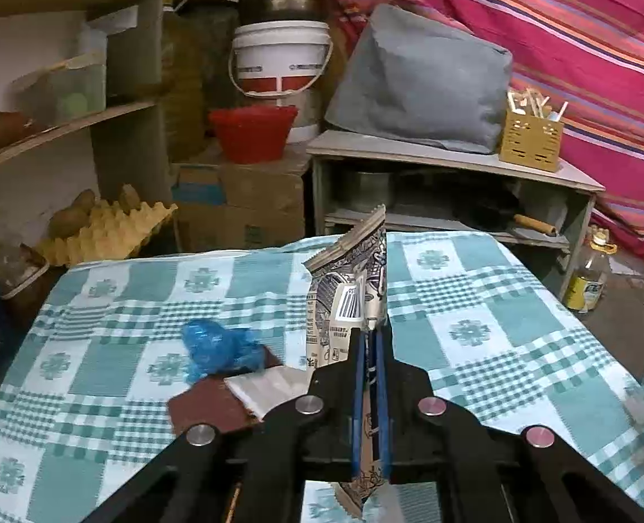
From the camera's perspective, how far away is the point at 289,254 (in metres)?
0.473

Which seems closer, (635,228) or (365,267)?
(365,267)

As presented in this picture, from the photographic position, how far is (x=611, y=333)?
933 millimetres

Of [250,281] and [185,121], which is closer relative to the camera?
[250,281]

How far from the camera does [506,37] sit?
2.652 ft

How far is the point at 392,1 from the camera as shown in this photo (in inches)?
33.91

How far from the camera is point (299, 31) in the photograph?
2.634 ft

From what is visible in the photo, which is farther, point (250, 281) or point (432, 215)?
point (432, 215)

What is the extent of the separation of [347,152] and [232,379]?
64.8 cm

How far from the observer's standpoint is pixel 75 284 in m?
0.426

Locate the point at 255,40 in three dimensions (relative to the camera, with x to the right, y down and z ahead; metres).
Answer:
(-0.206, -0.606, 0.815)

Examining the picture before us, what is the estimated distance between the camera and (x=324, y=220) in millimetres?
910

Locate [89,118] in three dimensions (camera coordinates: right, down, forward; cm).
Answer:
(-43.3, -24.9, 48.8)

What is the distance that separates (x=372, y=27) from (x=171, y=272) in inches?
30.01

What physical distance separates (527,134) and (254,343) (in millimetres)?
782

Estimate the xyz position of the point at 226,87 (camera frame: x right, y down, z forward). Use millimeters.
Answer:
(-314, -538, 967)

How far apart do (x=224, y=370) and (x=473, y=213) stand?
31.52 inches

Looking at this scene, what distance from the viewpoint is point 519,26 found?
768mm

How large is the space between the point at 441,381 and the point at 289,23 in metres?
0.923

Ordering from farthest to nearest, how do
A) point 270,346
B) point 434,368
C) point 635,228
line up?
point 635,228
point 270,346
point 434,368

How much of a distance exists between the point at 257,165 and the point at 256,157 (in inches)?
0.99

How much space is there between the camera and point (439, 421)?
6.5 centimetres

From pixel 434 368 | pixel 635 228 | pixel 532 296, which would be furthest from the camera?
pixel 635 228
